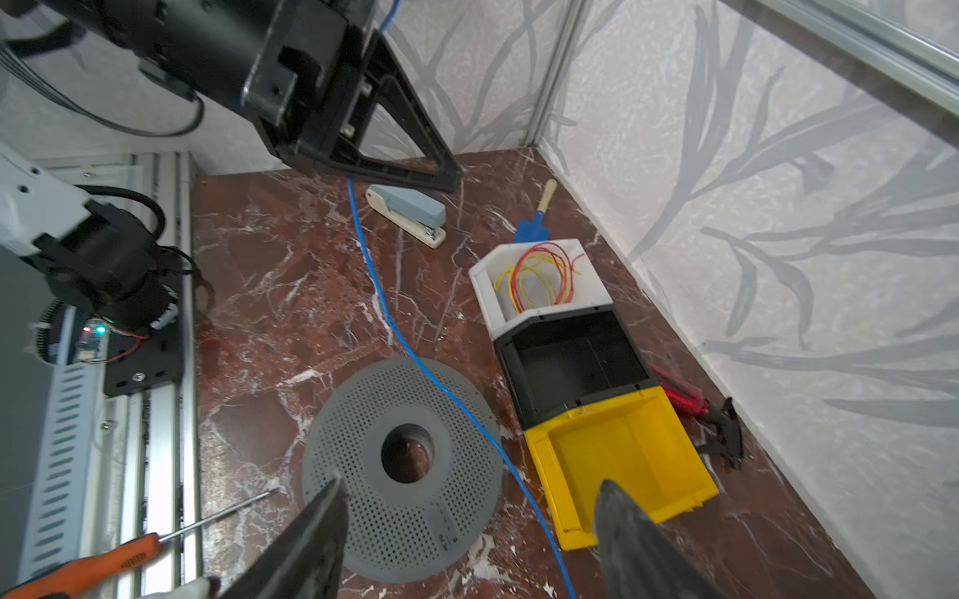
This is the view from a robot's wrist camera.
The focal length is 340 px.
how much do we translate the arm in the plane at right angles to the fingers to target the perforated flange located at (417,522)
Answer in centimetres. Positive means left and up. 4.3, -22.7
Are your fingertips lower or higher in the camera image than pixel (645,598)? higher
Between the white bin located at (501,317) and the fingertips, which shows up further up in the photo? the white bin located at (501,317)
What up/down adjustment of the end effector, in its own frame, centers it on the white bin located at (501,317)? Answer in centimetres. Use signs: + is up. -15.1
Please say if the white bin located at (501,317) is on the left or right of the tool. right
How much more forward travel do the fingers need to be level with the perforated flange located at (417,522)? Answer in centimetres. 13.4
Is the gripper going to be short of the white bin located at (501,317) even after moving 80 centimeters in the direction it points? no
